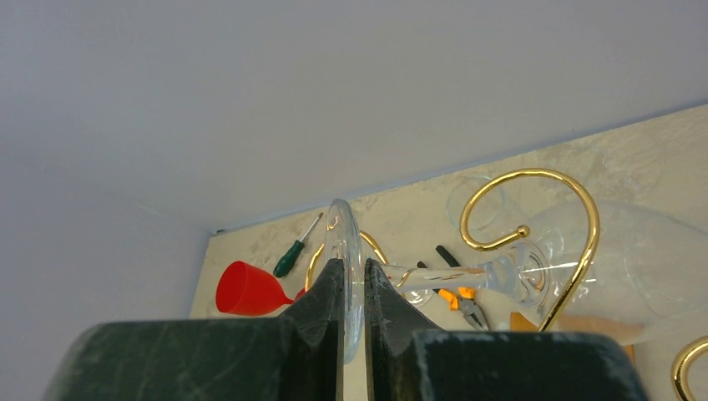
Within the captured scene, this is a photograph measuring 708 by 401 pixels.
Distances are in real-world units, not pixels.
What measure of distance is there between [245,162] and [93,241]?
0.45 m

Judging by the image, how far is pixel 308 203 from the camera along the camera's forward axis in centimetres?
78.1

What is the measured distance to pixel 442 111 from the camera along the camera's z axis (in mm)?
476

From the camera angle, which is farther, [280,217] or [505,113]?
[280,217]

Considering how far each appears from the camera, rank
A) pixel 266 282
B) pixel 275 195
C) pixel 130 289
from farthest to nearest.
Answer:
pixel 130 289, pixel 275 195, pixel 266 282

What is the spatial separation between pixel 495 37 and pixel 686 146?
0.27 m

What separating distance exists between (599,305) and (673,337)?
72mm

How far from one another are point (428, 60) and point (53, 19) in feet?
1.29

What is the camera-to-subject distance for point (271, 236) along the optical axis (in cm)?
83.4

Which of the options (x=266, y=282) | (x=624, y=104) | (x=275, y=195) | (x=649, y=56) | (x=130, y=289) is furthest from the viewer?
(x=130, y=289)

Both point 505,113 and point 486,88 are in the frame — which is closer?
point 486,88

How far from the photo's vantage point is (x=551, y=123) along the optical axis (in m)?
0.48

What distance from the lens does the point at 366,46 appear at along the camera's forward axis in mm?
385

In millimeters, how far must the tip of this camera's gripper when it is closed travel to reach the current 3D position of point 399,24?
296

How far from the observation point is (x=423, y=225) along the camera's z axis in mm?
594

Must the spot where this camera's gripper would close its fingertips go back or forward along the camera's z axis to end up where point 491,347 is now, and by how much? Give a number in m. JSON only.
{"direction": "back", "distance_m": 0.116}

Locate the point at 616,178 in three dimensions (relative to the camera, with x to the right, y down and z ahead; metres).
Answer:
(0.319, -0.034, 0.447)

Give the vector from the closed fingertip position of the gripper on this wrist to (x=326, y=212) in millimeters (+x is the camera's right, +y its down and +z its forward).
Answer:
(-70, -11, 605)

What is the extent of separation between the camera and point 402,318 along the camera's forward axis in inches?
3.31

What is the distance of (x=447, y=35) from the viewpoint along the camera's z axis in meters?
0.37

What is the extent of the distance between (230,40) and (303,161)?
264mm

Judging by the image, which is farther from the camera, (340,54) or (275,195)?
(275,195)

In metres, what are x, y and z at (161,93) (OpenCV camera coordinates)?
(-0.265, -0.148, 0.478)

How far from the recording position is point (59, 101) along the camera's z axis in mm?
510

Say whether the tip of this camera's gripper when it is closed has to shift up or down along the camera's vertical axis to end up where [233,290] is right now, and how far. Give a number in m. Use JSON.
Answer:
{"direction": "down", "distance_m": 0.112}

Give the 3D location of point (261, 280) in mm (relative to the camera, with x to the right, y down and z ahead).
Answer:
(-158, 119, 578)

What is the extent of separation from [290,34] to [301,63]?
0.141 ft
